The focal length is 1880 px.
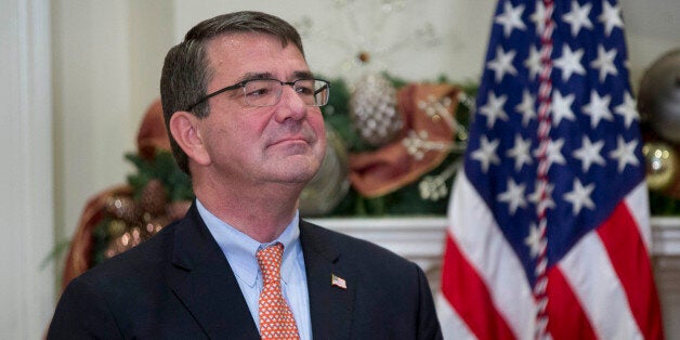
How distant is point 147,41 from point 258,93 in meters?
4.29

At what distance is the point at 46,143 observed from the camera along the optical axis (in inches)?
277

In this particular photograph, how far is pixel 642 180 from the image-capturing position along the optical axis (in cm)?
650

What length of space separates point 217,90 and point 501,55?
3.12 metres

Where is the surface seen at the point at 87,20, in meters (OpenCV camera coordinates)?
(-1.01, -0.60, 7.53)

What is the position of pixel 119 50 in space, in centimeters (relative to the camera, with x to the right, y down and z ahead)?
(-91, -49, 777)

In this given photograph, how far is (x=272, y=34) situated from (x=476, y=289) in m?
2.98

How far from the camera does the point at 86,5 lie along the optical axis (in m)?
7.54

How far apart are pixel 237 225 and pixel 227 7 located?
3.98 m

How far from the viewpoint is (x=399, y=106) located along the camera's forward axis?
700 cm

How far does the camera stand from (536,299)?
6.47m

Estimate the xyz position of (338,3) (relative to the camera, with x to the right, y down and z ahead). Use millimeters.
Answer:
(-7, -673, 7617)

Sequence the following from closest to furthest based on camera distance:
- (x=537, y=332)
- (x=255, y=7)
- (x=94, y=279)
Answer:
(x=94, y=279)
(x=537, y=332)
(x=255, y=7)

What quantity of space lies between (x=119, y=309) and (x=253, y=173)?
1.31 feet

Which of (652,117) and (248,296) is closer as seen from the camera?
(248,296)

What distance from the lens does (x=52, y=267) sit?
7.12 m

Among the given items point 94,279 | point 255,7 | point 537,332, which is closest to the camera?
point 94,279

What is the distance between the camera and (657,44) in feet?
24.8

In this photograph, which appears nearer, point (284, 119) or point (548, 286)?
point (284, 119)

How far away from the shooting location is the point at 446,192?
707 centimetres

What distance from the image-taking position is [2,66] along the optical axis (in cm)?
673

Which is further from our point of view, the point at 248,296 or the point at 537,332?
the point at 537,332

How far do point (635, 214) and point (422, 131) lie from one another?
0.92 metres
